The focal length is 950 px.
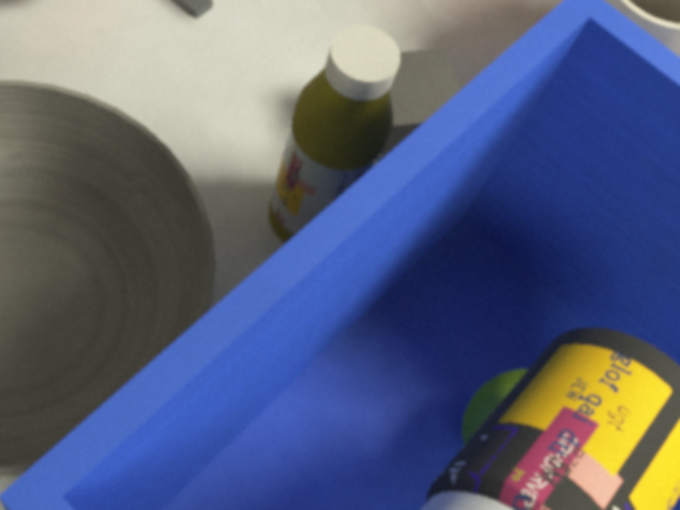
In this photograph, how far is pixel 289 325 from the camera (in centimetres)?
35.6

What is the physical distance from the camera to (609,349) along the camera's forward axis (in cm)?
37.1

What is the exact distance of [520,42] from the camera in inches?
14.95

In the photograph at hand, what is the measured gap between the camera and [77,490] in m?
0.276

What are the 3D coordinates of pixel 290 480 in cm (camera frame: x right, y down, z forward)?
(-2.4, 10.7, 45.1)

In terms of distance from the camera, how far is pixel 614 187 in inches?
17.53

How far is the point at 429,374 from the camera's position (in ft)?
1.610

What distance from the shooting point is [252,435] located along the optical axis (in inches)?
18.00

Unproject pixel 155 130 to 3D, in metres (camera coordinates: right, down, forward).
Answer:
(-0.103, -0.070, 0.528)

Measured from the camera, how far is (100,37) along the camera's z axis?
550 millimetres

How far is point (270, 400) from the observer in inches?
18.08
